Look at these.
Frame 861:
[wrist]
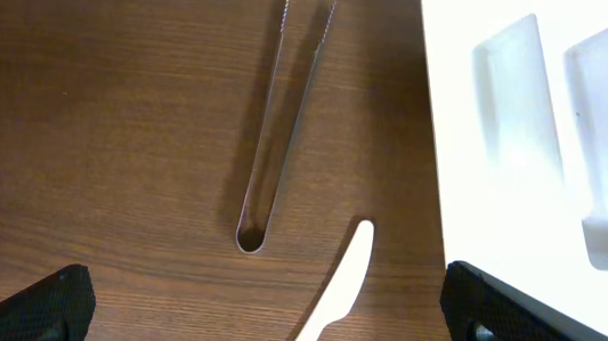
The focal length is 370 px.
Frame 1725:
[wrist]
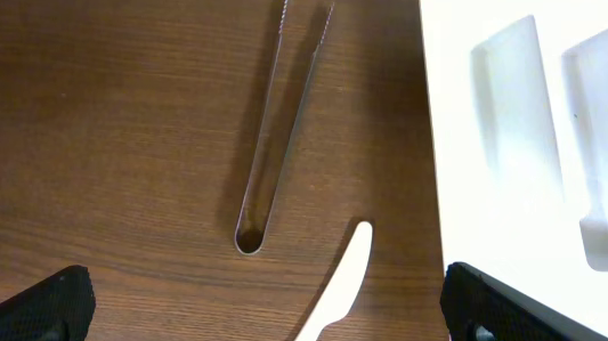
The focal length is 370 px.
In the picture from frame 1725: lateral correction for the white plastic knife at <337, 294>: Right 2.0 in
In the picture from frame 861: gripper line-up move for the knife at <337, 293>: Right 2.0 in, down 5.6 in
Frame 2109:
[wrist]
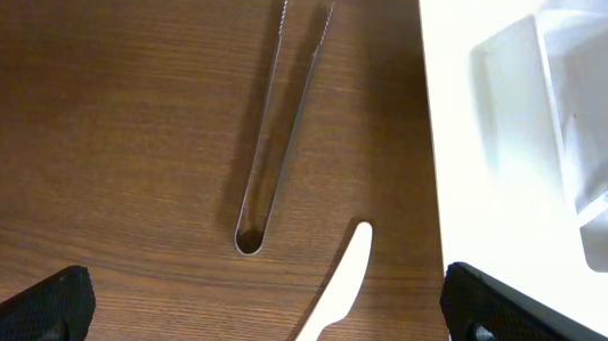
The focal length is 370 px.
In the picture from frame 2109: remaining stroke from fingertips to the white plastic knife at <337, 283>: 5.3 in
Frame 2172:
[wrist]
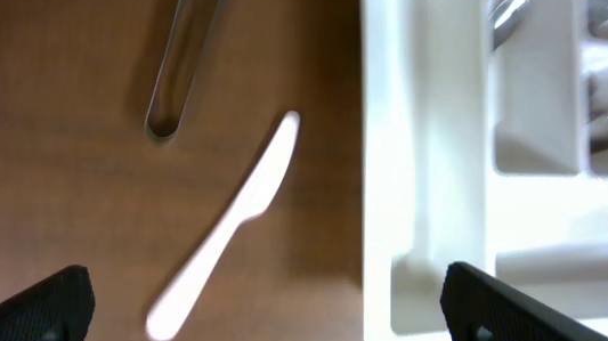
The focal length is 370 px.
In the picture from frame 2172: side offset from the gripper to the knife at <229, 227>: Left 1.1 in
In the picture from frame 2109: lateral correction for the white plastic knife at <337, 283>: Right
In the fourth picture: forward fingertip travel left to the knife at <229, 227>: 5.4 in
